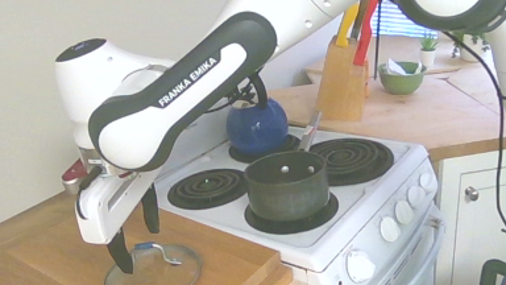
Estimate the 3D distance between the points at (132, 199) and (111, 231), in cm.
6.7
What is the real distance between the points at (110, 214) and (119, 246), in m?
0.073
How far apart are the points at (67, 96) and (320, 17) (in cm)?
34.3
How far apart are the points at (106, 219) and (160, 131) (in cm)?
20.1
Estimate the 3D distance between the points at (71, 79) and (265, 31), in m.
0.272
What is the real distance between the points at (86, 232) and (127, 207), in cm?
7.4
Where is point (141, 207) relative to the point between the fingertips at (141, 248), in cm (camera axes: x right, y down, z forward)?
-0.2, -6.6, 0.8
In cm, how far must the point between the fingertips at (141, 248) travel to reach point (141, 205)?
7.1
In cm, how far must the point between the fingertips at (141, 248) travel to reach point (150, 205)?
7.3
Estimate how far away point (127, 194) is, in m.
0.783
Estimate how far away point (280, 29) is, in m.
0.581
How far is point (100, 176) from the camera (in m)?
0.740
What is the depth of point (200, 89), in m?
0.588
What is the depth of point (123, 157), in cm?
61.6
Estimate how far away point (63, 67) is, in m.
0.672
